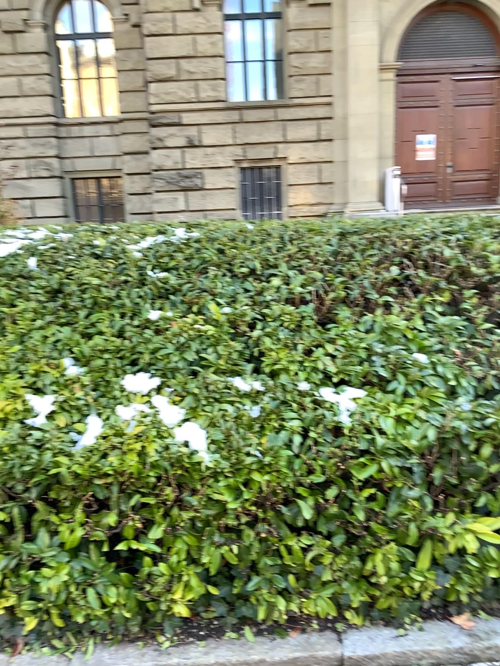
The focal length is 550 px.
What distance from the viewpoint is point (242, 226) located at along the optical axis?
3.44 metres

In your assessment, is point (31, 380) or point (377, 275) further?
point (377, 275)

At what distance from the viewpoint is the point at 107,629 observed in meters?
2.10

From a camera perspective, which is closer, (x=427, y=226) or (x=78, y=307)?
(x=78, y=307)

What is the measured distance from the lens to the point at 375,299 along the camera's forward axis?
8.82 ft

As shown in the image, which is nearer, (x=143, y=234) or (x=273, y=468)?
(x=273, y=468)

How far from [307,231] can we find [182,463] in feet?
5.70

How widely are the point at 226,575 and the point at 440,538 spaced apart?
32.1 inches

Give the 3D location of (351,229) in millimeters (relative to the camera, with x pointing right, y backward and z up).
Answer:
(607, -3260, 572)

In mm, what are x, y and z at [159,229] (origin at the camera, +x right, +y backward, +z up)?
(-567, -3475, 610)

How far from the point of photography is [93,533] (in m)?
2.04

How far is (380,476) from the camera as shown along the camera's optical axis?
2.01 m

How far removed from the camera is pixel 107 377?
2.31m

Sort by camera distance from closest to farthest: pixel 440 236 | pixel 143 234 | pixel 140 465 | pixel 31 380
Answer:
1. pixel 140 465
2. pixel 31 380
3. pixel 440 236
4. pixel 143 234

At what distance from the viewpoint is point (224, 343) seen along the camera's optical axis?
7.95 feet

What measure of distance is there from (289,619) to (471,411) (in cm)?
106

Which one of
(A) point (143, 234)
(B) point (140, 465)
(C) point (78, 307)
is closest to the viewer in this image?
(B) point (140, 465)

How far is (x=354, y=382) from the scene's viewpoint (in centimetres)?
228

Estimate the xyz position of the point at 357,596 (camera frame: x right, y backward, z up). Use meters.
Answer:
(0.41, -2.08, -1.02)

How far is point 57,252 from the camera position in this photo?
9.90 feet

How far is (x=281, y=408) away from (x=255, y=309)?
0.63 meters

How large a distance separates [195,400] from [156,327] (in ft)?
1.49

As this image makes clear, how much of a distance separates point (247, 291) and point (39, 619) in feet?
5.39
